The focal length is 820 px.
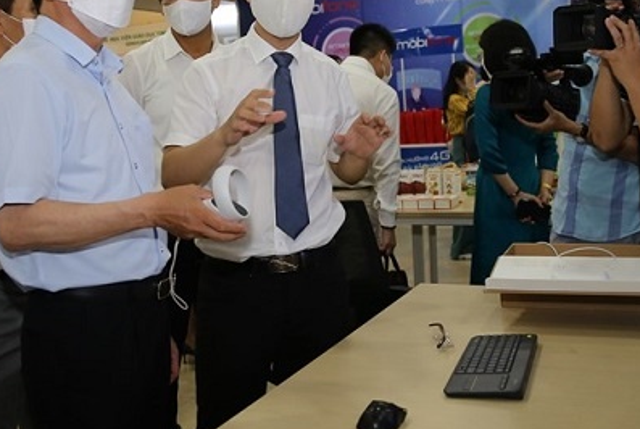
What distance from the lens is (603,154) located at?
256 cm

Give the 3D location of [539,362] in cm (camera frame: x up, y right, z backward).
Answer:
(-29, 43, -168)

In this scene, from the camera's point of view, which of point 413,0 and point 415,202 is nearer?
point 415,202

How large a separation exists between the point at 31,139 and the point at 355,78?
7.54ft

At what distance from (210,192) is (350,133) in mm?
747

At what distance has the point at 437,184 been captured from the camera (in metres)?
4.69

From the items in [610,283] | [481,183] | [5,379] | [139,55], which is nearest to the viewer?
[610,283]

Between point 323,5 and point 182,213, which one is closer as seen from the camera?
point 182,213

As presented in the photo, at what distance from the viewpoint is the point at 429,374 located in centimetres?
164

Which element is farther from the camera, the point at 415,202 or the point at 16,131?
the point at 415,202

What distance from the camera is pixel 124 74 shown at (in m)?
3.19

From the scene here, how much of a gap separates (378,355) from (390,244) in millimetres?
2036

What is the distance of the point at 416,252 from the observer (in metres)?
4.56

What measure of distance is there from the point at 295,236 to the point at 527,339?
658mm

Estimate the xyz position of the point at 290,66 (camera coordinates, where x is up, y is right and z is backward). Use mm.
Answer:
(416, -82, -2292)

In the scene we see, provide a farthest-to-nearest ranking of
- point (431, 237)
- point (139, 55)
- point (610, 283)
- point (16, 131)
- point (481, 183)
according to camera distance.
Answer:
1. point (431, 237)
2. point (481, 183)
3. point (139, 55)
4. point (610, 283)
5. point (16, 131)

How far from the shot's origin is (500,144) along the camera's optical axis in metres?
3.85

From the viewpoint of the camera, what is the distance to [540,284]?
1.93 metres

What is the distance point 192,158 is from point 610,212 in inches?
55.2

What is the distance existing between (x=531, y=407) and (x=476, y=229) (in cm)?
254

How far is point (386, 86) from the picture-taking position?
377cm

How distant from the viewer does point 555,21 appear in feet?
7.31

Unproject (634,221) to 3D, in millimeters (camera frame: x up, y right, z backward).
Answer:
(-18, 985, -2661)
